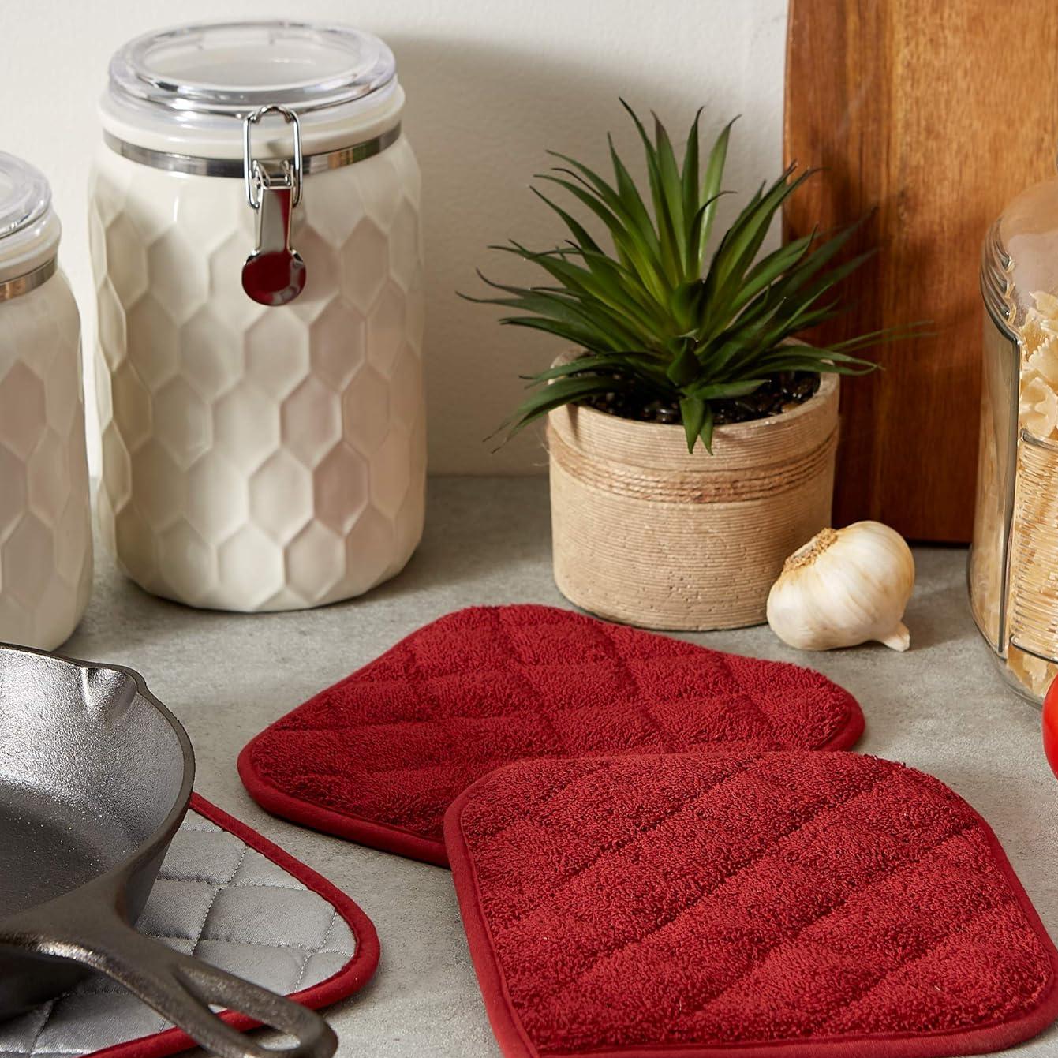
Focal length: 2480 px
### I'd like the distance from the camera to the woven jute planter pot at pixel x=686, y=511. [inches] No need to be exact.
38 in

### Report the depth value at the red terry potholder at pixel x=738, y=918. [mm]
820 mm

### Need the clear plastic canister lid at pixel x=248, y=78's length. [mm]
112 mm

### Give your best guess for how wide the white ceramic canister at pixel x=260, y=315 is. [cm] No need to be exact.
13 cm

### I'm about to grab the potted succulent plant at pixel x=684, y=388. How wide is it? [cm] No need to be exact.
14 cm

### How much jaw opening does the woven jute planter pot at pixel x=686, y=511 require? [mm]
114 mm

